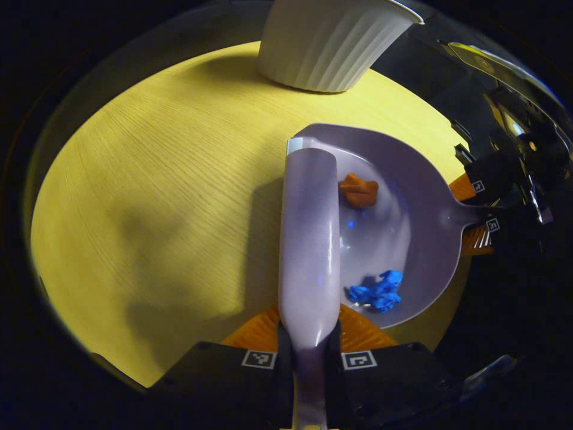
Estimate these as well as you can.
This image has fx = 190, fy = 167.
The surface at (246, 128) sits 7.2 inches from the camera.
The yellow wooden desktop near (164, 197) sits 5.9 inches from the camera.
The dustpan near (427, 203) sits 7.0 inches from the camera.
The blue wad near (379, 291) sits 5.4 inches from the camera.
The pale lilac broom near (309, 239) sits 4.5 inches from the camera.
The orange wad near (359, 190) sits 6.7 inches from the camera.
